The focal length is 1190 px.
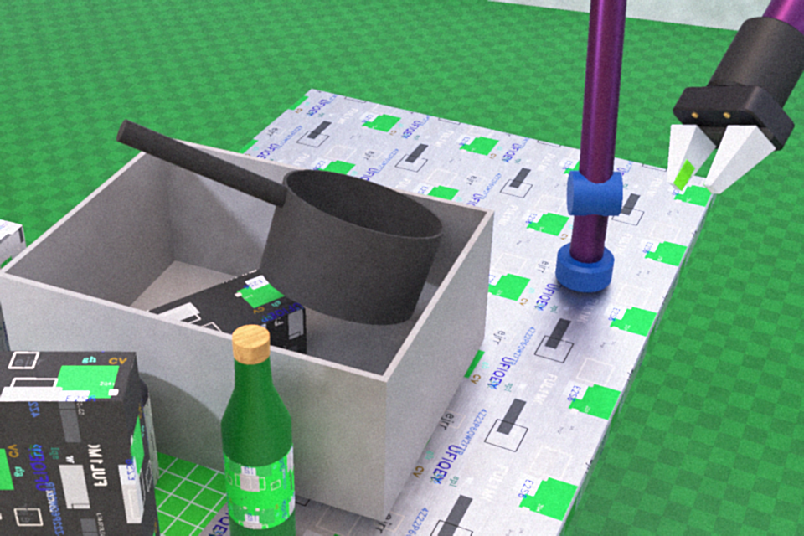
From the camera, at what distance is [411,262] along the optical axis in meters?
1.147

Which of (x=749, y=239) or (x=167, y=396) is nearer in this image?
(x=167, y=396)

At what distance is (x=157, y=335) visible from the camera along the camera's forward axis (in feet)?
3.562

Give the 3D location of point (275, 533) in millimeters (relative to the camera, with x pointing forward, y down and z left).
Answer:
(1053, 235, 112)

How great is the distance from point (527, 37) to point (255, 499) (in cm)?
292.9

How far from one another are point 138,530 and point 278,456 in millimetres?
139

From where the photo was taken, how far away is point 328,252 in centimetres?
112.3

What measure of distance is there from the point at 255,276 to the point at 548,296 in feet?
1.147

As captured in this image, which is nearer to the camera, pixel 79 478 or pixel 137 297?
pixel 79 478

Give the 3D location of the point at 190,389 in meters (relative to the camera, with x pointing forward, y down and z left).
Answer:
(1.108, 0.113, 0.197)

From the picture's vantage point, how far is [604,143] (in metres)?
1.333

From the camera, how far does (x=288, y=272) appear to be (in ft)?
3.767

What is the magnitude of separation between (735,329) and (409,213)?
1.460 metres

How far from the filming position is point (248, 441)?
987 millimetres

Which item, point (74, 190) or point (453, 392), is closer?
point (453, 392)

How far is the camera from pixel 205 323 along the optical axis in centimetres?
124.0

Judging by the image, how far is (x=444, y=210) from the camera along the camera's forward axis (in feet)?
4.124
